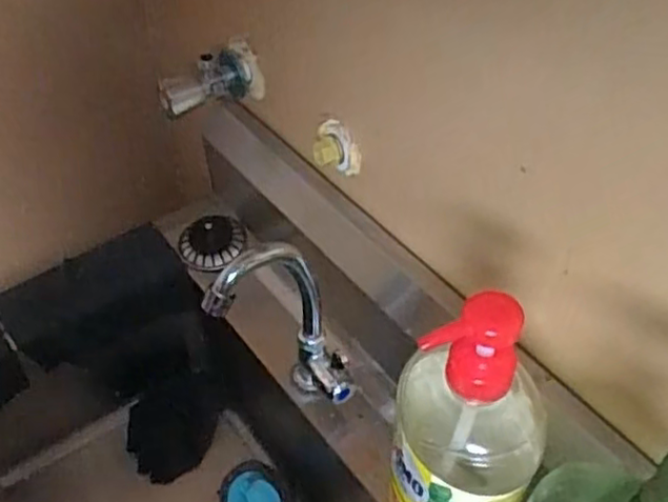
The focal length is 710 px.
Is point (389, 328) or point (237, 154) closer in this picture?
point (389, 328)

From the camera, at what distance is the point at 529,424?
0.41 metres

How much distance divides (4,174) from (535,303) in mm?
633

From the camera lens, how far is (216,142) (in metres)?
0.73

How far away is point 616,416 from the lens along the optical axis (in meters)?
0.47

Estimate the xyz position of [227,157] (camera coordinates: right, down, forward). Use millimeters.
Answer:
(-112, -98, 747)

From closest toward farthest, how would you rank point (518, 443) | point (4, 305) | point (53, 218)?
point (518, 443), point (4, 305), point (53, 218)

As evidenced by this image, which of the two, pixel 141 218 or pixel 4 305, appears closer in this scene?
pixel 4 305

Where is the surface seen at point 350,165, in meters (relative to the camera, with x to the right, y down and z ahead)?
(0.013, -0.070, 0.607)

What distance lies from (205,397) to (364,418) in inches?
10.71

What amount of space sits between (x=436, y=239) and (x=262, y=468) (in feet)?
1.12

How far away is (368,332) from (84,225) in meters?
0.42

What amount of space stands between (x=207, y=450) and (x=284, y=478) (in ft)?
0.37

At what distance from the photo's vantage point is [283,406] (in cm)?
83.2

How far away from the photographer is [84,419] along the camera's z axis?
0.79 m

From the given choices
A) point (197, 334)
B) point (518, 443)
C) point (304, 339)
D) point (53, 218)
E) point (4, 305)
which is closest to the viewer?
point (518, 443)

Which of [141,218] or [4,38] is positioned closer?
[4,38]

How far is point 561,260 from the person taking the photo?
1.501 ft

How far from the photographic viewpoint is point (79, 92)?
0.70 metres

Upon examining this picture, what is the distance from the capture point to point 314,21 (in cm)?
71.2

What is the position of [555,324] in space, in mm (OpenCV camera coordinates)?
(146, 50, 486)

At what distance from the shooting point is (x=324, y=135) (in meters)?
0.60

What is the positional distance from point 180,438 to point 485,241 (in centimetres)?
46.8
